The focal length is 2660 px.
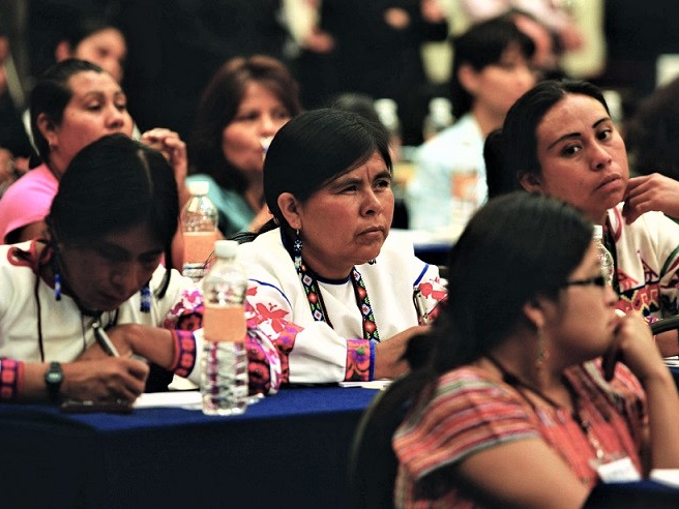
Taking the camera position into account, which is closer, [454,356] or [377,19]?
[454,356]

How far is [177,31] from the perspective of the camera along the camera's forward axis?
1532cm

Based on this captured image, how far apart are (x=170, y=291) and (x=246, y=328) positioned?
194mm

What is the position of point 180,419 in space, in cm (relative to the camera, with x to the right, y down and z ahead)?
(-27, 28, 454)

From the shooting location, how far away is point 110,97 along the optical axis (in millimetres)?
8538

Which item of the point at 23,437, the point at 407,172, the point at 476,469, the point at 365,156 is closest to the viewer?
the point at 476,469

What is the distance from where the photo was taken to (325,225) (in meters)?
5.85

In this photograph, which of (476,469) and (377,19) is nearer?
(476,469)

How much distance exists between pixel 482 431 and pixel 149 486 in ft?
3.27

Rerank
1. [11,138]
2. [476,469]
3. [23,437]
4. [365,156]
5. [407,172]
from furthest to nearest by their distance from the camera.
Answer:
[407,172] > [11,138] > [365,156] > [23,437] > [476,469]

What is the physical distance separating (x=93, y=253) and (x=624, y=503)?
1.64m

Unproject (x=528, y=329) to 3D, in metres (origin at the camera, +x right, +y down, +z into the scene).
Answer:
(0.28, 0.11, 3.88)

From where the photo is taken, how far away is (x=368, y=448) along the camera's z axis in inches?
152

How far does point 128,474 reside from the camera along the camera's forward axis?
4.34 meters

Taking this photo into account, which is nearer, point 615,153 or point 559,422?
point 559,422

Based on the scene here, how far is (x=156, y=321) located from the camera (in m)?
5.38

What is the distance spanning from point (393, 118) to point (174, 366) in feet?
40.9

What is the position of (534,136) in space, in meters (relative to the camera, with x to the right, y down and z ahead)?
(0.49, -0.30, 6.64)

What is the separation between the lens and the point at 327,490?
4.89 m

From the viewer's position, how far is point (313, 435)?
4.74m

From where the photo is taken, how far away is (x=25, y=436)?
14.9 ft

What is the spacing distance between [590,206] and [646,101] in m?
4.34

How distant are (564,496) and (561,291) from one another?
0.43 m
